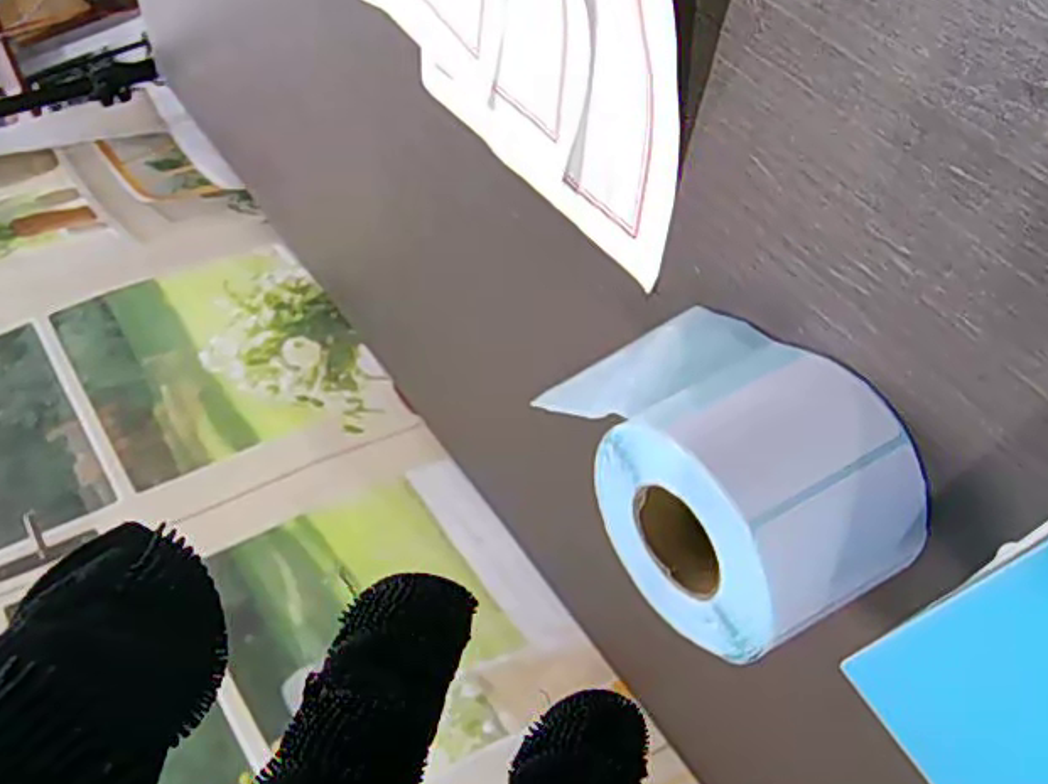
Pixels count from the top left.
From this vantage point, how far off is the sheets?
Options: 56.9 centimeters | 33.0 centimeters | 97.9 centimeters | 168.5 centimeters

33.0 centimeters

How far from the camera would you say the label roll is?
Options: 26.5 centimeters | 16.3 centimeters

26.5 centimeters

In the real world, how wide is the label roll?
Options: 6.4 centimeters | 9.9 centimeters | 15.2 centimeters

9.9 centimeters

